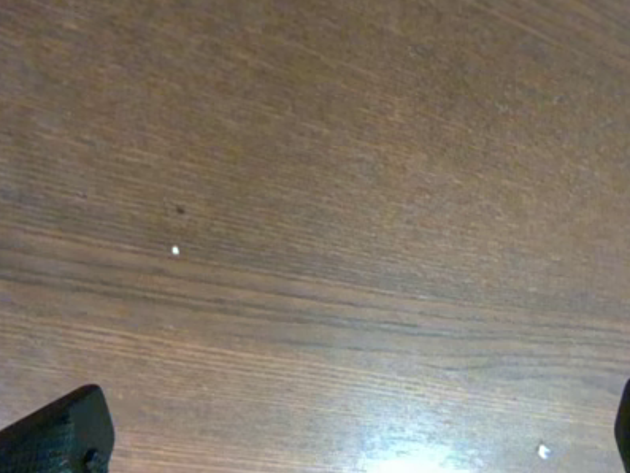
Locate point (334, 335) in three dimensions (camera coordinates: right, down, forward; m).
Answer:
(0.009, 0.046, 0.240)

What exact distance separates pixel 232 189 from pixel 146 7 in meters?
0.077

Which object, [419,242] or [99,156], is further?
[419,242]

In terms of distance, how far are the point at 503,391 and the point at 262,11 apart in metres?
0.218

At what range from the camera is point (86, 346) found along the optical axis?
219mm

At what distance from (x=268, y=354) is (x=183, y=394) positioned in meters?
0.040

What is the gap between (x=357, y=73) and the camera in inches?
8.80

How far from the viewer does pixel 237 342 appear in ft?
0.759

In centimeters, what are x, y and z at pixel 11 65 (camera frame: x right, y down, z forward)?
(-11.0, -6.3, 19.9)

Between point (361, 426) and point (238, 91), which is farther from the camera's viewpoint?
point (361, 426)

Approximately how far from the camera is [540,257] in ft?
0.840

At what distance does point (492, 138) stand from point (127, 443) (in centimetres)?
21.4

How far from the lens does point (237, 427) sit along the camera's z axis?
0.237 meters

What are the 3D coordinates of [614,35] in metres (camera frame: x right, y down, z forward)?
(0.153, -0.102, 0.246)

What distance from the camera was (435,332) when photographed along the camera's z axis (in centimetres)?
25.0

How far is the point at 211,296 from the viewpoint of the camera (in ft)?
0.742

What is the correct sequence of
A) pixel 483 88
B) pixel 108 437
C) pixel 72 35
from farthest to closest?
1. pixel 483 88
2. pixel 72 35
3. pixel 108 437

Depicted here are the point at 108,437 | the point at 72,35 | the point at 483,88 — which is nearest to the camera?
the point at 108,437

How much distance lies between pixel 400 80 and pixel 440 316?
0.375ft

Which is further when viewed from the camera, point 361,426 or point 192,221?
point 361,426

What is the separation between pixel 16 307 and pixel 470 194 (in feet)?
0.652

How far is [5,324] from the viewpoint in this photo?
0.212 metres

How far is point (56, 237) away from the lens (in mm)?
211
